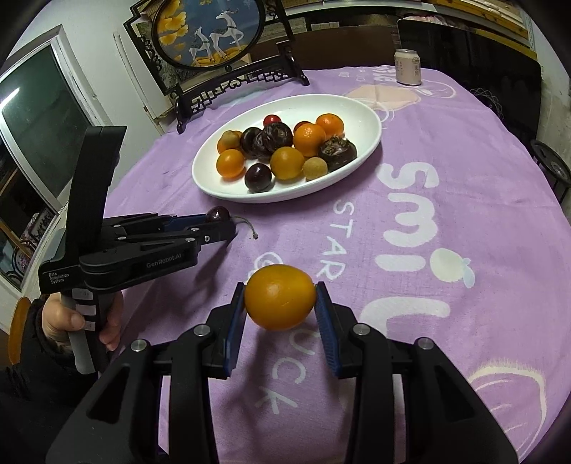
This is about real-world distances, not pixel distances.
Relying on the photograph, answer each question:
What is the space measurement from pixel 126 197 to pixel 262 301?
427 mm

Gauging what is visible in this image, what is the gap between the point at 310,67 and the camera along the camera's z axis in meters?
0.967

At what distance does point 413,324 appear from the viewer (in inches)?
4.78

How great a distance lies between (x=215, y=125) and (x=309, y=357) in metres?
0.502

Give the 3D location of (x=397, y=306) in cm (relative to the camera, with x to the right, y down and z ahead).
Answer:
(8.0, 5.1, 13.4)

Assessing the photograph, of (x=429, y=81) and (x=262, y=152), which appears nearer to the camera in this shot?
(x=262, y=152)

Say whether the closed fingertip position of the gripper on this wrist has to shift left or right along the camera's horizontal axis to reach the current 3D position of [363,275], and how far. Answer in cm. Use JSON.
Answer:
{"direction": "right", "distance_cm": 6.0}

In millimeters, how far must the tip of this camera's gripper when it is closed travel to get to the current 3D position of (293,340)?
42

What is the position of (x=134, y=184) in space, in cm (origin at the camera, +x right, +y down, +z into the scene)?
(-33.1, -11.0, 40.1)

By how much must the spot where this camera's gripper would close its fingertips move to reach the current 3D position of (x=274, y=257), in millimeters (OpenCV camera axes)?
(-8, -16, 62)

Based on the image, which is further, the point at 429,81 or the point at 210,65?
the point at 210,65

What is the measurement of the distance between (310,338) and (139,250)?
4.99 inches

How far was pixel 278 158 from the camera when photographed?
8.65 inches

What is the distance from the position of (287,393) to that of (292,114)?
1.251 ft

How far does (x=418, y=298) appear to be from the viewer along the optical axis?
13.0 cm

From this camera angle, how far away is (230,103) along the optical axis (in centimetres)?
55.7

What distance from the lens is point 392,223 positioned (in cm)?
17.6

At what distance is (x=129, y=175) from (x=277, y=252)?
501 millimetres

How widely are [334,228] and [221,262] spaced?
0.111 meters

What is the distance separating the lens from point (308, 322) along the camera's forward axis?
14.8cm

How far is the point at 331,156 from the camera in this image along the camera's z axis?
0.697ft

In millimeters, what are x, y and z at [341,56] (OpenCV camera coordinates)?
(314, -947, 862)

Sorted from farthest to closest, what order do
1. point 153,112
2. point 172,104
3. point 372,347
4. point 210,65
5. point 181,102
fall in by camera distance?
1. point 172,104
2. point 153,112
3. point 181,102
4. point 210,65
5. point 372,347

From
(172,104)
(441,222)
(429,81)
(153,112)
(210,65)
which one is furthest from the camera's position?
(172,104)

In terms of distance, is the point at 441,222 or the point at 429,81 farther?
the point at 429,81

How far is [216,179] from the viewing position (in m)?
0.275

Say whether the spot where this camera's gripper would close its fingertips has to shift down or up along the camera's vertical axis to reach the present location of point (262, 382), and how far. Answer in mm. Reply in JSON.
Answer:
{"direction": "down", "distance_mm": 67}
